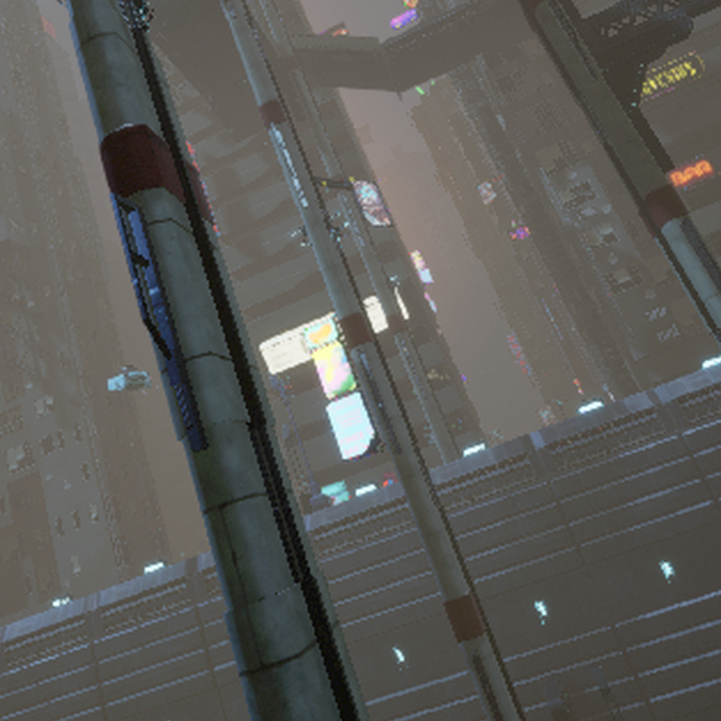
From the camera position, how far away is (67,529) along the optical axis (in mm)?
55829

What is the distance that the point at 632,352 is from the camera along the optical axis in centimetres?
4693

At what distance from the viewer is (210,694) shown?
125 feet

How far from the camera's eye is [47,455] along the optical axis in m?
56.9

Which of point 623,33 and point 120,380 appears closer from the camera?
point 623,33

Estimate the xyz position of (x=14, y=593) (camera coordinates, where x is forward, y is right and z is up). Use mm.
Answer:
(57736, -26530, -17150)

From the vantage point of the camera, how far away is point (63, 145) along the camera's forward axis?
69.0 m

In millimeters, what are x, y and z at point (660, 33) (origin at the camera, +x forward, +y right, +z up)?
(25232, 10429, 11564)

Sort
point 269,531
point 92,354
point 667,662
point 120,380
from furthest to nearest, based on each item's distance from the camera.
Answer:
point 92,354, point 120,380, point 667,662, point 269,531

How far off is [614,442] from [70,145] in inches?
2328

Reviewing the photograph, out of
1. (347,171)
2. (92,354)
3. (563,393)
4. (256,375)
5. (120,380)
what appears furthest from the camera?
(563,393)

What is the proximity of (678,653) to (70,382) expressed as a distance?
143 feet

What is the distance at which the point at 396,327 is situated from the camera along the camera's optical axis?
4069 cm

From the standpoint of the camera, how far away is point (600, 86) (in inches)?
965

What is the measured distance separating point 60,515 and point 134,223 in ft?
171

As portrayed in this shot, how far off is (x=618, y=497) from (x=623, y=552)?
221 cm

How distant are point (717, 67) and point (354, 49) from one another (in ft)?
73.7

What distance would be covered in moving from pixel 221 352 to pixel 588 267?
41.1 m

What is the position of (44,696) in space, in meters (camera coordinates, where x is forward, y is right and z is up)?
(39.51, -16.17, -16.47)

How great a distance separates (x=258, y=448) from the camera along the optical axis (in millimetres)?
10287

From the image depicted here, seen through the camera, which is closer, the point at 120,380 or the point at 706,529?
the point at 706,529

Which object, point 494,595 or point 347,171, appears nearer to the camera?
point 494,595

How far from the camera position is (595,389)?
68.3m
